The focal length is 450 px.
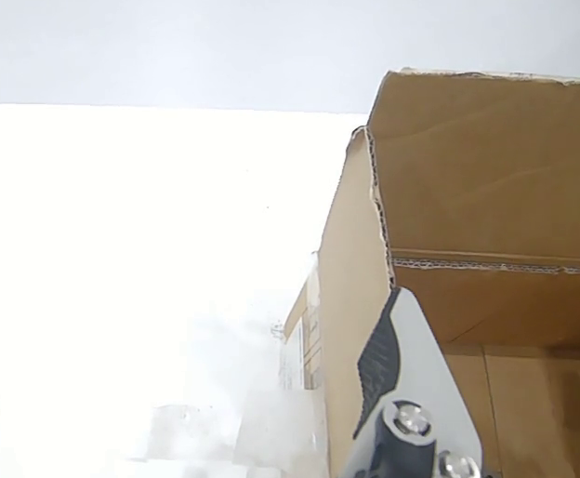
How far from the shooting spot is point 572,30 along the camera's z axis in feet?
6.226

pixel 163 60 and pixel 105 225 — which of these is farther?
pixel 163 60

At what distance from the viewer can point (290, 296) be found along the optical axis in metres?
0.459

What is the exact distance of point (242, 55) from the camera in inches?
60.69

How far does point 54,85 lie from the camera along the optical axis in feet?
4.419

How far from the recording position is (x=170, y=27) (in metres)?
1.560

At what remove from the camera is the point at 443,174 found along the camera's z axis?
26.1cm

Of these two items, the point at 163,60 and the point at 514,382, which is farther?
the point at 163,60

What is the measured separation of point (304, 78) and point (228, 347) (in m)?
1.279

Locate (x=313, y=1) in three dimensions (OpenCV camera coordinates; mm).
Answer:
(81, -862, 1738)

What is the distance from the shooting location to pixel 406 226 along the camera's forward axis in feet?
0.953

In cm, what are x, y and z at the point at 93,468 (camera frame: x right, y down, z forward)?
(-16.3, 19.8, 34.1)

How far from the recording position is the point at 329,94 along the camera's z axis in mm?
1520

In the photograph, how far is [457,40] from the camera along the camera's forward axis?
1.752m

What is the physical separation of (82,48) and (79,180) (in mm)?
1227

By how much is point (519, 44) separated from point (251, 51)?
93.9 centimetres

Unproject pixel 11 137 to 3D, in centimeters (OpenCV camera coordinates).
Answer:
(-33.6, -13.1, 49.0)

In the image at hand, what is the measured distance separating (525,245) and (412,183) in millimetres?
99

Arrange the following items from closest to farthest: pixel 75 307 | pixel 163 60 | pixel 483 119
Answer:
pixel 483 119 < pixel 75 307 < pixel 163 60

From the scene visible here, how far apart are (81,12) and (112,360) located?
1.597 m

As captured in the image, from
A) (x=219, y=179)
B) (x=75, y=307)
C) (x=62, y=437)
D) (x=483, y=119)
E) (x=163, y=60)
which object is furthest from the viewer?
(x=163, y=60)

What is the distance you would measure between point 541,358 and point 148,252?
1.265 ft

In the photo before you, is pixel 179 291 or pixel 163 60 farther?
pixel 163 60
